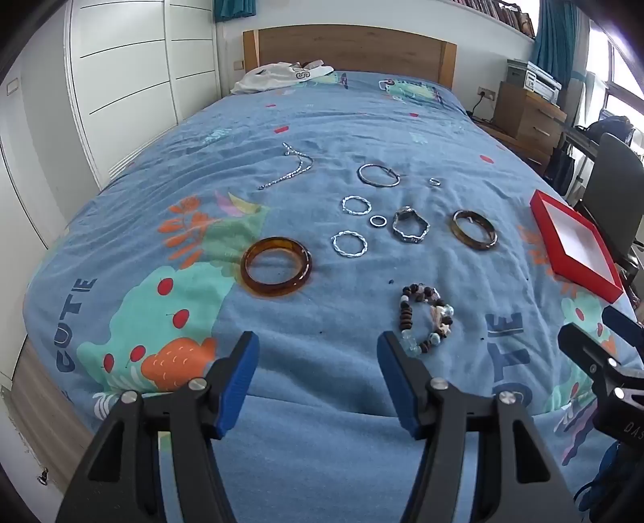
what is distance of the surface at (306, 334) to the camera
=> 20.6 cm
camera to the surface at (449, 330) distance pls
=> 20.1 cm
Estimate the distance from the camera to the surface at (391, 149).
=> 44.6 cm
For the surface at (399, 376) and the surface at (219, 240), whose distance to the camera is larger?
=> the surface at (219, 240)
Compared to the surface at (163, 392), how much farther from the lens is the surface at (277, 232)?
=> 12.4 cm
Measure how far the surface at (163, 392) and the surface at (219, 240) are from each other.
=> 18.6 cm
